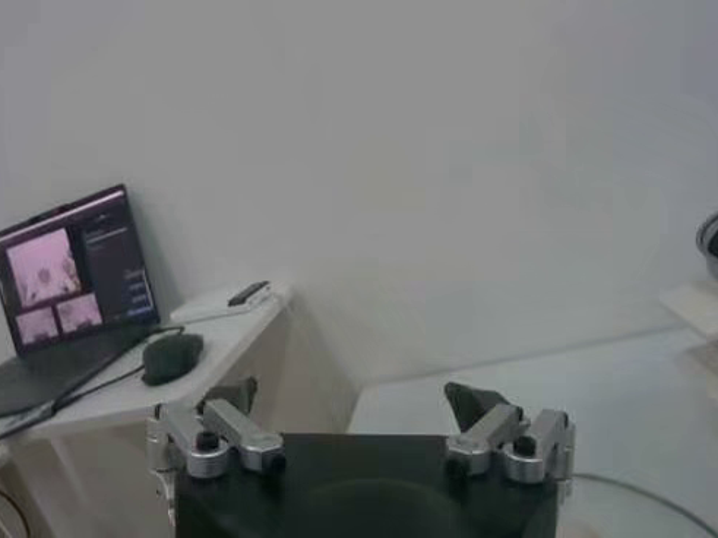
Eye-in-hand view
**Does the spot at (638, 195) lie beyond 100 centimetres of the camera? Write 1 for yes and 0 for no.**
0

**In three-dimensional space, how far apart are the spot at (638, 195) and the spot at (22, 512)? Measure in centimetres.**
134.1 centimetres

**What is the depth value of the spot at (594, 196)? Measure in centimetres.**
67.7 centimetres

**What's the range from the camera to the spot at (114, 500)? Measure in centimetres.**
102.5 centimetres

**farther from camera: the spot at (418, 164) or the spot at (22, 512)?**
the spot at (22, 512)

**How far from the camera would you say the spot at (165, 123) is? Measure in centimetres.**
78.2 centimetres

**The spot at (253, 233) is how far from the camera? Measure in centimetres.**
79.8 centimetres

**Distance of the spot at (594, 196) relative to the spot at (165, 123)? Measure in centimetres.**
66.8 centimetres

